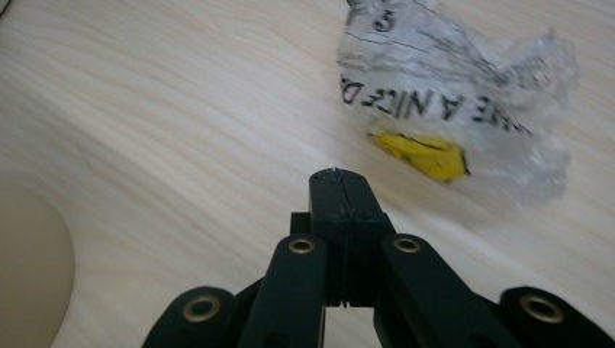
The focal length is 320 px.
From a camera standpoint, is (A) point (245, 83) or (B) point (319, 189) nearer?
(B) point (319, 189)

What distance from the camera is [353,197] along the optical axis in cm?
9.6

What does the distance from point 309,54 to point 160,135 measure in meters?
0.117

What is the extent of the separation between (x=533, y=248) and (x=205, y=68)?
0.234m

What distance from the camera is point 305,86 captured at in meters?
0.215

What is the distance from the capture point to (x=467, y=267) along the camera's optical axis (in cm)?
17.0

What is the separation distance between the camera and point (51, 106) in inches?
8.44

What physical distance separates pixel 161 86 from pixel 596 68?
0.301 metres

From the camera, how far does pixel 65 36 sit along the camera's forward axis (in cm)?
23.6

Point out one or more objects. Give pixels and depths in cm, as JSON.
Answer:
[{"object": "wrapper", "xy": [448, 87], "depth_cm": 14.3}]

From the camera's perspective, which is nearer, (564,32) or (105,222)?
(105,222)

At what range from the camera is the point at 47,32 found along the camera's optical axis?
23.8 centimetres

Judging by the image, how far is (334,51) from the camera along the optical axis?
225mm

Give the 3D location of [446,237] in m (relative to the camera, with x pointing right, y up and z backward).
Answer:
(0.079, -0.035, -0.176)

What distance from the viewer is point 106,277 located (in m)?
0.172

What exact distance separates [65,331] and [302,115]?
0.583 feet

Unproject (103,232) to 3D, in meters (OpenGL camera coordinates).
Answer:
(-0.118, -0.034, -0.182)

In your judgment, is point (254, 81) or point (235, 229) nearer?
point (235, 229)
